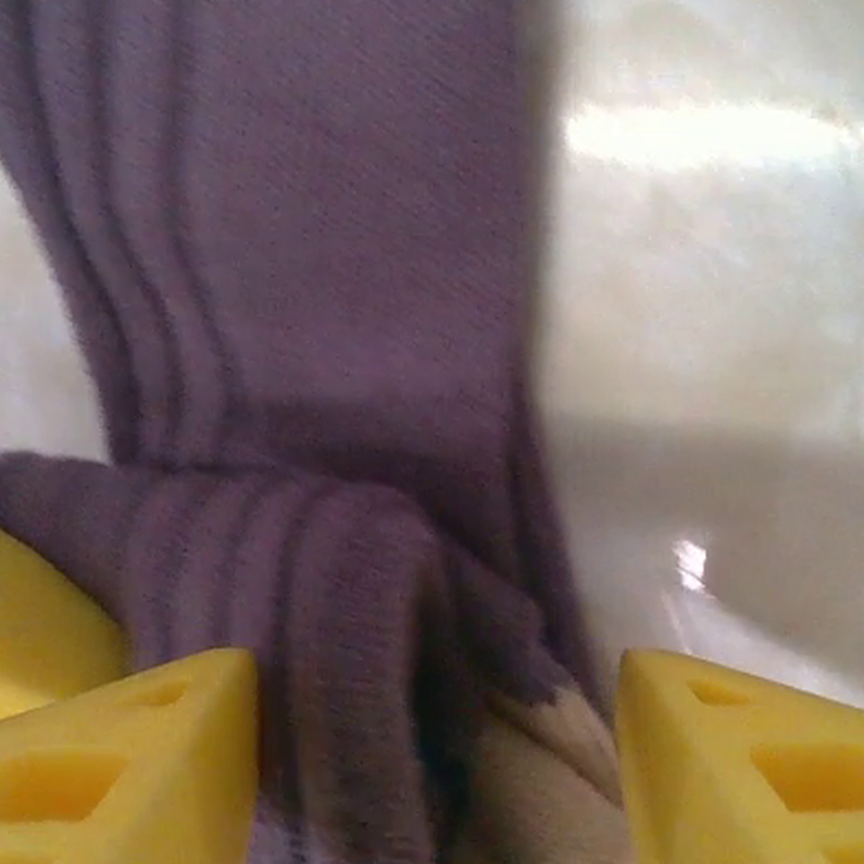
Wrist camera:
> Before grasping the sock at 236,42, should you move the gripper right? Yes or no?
No
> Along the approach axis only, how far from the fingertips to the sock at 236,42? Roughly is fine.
Something like 5 cm.
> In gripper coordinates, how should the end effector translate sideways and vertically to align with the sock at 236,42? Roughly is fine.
It's 3 cm to the left and 6 cm up in the gripper's frame.
